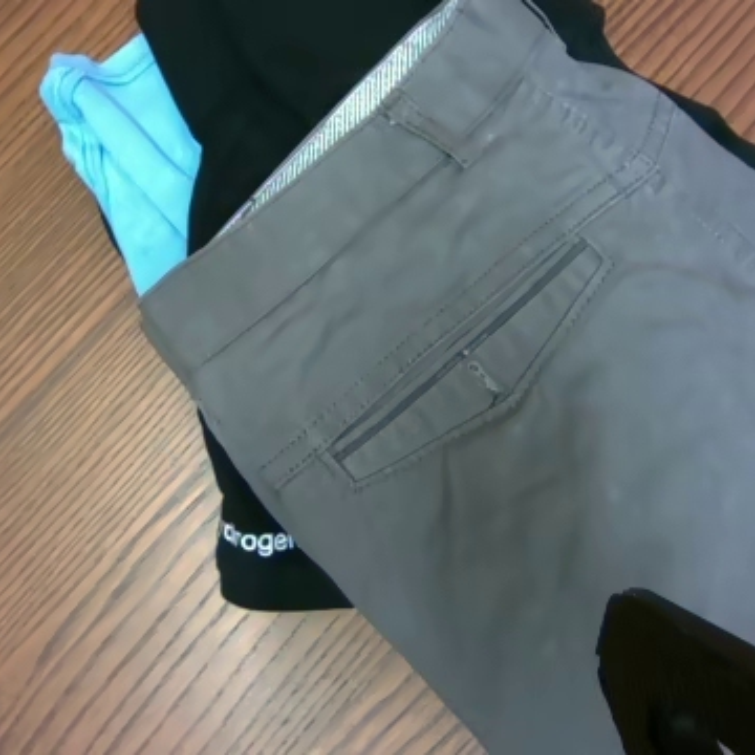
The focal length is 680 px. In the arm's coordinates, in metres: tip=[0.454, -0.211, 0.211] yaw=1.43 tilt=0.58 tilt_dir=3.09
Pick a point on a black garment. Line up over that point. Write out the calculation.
Black garment: pixel (288, 556)
Going straight down, the gripper lands at: (311, 528)
Error right in the picture ~ -0.010 m
Error up in the picture ~ -0.013 m
Picture right, in the arm's axes = (cos(yaw), sin(yaw)) = (cos(1.43), sin(1.43)) = (0.140, 0.990)
Picture up, in the arm's axes = (-sin(yaw), cos(yaw)) = (-0.990, 0.140)
Move = error right * picture right + error up * picture up = -0.010 * (0.140, 0.990) + (-0.013) * (-0.990, 0.140) = (0.011, -0.012) m
New position = tip + move = (0.454, -0.211) + (0.011, -0.012) = (0.465, -0.223) m
Length of the move = sqrt(0.011**2 + (-0.012)**2) = 0.016 m
Lined up to begin with (within 0.02 m)? 0.016 < 0.02, so yes
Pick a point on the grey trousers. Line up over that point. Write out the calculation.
Grey trousers: pixel (602, 378)
Going straight down, the gripper lands at: (311, 528)
Error right in the picture ~ 0.108 m
Error up in the picture ~ 0.057 m
Picture right, in the arm's axes = (cos(yaw), sin(yaw)) = (cos(1.43), sin(1.43)) = (0.140, 0.990)
Picture up, in the arm's axes = (-sin(yaw), cos(yaw)) = (-0.990, 0.140)
Move = error right * picture right + error up * picture up = 0.108 * (0.140, 0.990) + 0.057 * (-0.990, 0.140) = (-0.041, 0.115) m
New position = tip + move = (0.454, -0.211) + (-0.041, 0.115) = (0.413, -0.096) m
Length of the move = sqrt((-0.041)**2 + 0.115**2) = 0.122 m
Lined up to begin with (within 0.02 m)? 0.122 >= 0.02, so no
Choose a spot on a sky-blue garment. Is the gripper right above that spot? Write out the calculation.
Sky-blue garment: pixel (120, 156)
Going straight down, the gripper lands at: (311, 528)
Error right in the picture ~ -0.090 m
Error up in the picture ~ 0.169 m
Picture right, in the arm's axes = (cos(yaw), sin(yaw)) = (cos(1.43), sin(1.43)) = (0.140, 0.990)
Picture up, in the arm's axes = (-sin(yaw), cos(yaw)) = (-0.990, 0.140)
Move = error right * picture right + error up * picture up = -0.090 * (0.140, 0.990) + 0.169 * (-0.990, 0.140) = (-0.180, -0.065) m
New position = tip + move = (0.454, -0.211) + (-0.180, -0.065) = (0.274, -0.276) m
Length of the move = sqrt((-0.180)**2 + (-0.065)**2) = 0.191 m
Lined up (within 0.02 m)? 0.191 >= 0.02, so no
